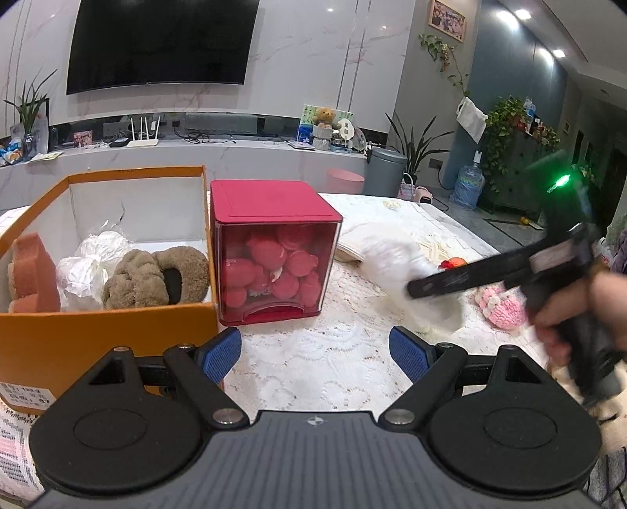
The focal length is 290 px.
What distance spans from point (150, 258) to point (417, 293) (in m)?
0.21

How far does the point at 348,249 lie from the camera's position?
16.26 inches

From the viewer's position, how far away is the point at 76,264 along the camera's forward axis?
231mm

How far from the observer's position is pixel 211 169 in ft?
5.22

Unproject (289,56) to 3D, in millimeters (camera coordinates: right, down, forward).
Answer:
(-164, -1328, 1558)

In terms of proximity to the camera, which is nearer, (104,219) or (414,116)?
(104,219)

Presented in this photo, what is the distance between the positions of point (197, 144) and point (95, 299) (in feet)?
5.09

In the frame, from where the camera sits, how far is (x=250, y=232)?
25.1 cm

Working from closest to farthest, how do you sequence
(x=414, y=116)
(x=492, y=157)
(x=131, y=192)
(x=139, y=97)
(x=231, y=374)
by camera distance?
(x=231, y=374), (x=131, y=192), (x=139, y=97), (x=414, y=116), (x=492, y=157)

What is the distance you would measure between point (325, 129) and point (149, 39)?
130.3cm

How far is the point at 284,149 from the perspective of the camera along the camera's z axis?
168.2 centimetres

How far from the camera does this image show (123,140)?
4.562 ft

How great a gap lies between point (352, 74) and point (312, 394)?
2.10m

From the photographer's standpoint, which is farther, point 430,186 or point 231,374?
point 430,186

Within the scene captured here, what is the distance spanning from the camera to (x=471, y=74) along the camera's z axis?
195.1 centimetres

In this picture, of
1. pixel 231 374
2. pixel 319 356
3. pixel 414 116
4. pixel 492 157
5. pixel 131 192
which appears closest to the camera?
pixel 231 374

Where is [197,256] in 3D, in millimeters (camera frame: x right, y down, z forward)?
(-86, -4, 205)

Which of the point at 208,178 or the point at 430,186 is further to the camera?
the point at 430,186

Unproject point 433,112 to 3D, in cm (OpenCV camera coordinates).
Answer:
(100.5, -126.1, 210.4)

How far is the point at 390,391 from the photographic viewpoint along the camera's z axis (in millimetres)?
246

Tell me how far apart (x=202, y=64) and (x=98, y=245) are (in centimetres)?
161.2

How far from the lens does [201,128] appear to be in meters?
1.67

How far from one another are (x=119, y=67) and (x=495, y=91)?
3.10m
